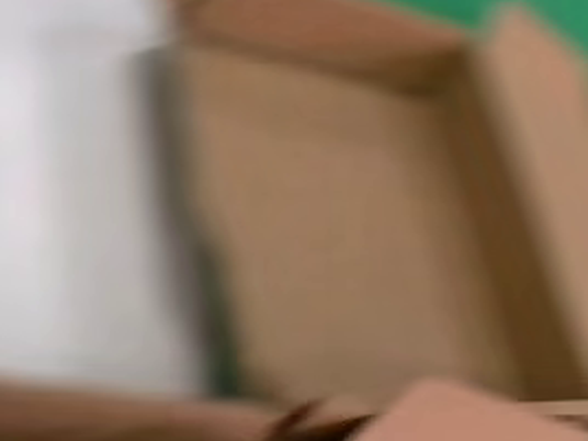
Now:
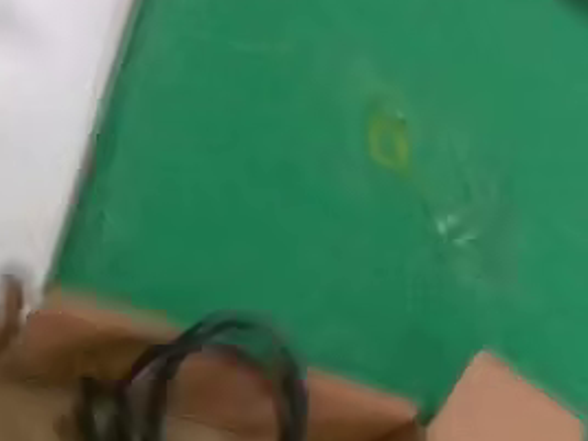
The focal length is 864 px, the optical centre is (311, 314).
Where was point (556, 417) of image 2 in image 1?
[573, 54]
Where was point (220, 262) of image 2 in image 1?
out of view
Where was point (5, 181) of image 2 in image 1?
out of view
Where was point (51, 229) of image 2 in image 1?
out of view
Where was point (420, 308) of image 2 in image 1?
out of view
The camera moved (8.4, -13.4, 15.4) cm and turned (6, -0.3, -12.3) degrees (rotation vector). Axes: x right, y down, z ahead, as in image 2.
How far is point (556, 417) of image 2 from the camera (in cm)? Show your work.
Match in image 1: (573, 54)
Lens distortion: small
Corrected for the turn = (573, 54) rotated by (-6, 0.3, 12.3) degrees = (611, 209)
Shift in y = 209 - 417 = -208 px
Pixels from centre = 209 - 314 = -105 px
Depth = (focal length * move down - pixels from centre * move ahead) / shift = (864 * (-13.4) - (-105) * 15.4) / (-208) = (-11577.6 - (-1617)) / (-208) = -9960.6 / (-208) = 47.9 cm
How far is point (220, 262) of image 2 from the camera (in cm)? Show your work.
Match in image 1: out of view, so can't triangulate
Estimated depth ~ 41.8 cm
